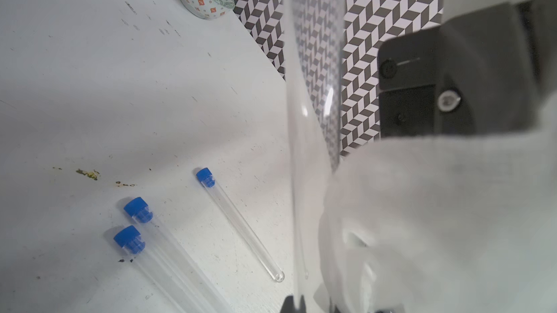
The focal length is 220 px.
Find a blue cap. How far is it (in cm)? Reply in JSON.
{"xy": [129, 237], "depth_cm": 18.9}
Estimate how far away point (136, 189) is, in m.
0.22
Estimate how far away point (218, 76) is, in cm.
40.2
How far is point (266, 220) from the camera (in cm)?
31.8
